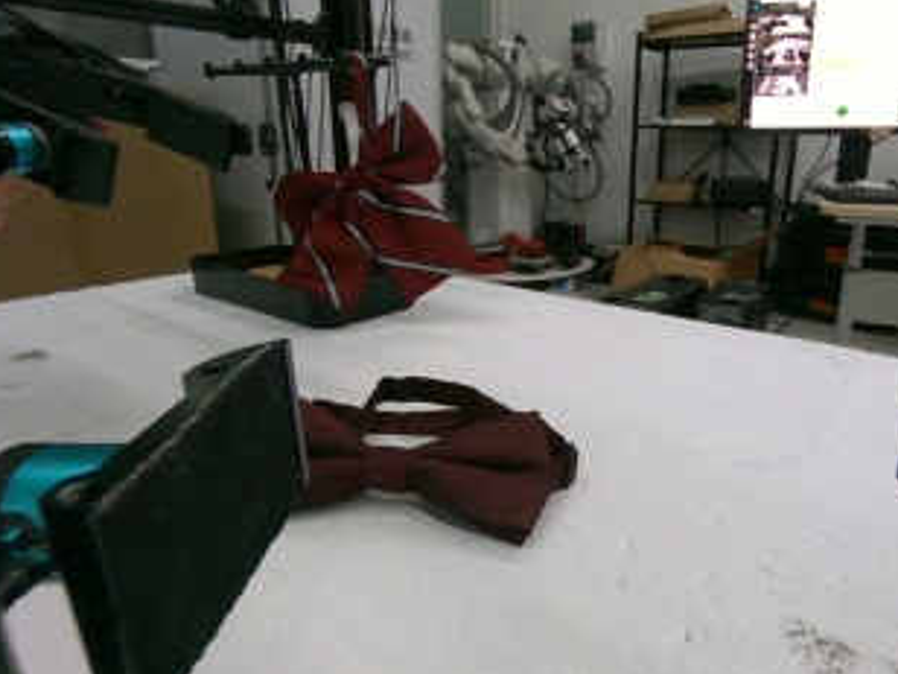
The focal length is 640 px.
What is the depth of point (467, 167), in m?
3.073
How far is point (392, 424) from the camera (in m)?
0.302
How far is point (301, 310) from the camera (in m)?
0.461
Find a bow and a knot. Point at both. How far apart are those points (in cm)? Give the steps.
Bow: pixel (362, 223), depth ≈ 45.0 cm
Knot: pixel (386, 459), depth ≈ 23.6 cm
Offset across the image ≈ 14.3 cm
Depth offset = 45.0 - 23.6 = 21.4 cm
Straight-line distance = sqrt(offset across the image^2 + depth offset^2) = sqrt(14.3^2 + 21.4^2) = 25.7 cm
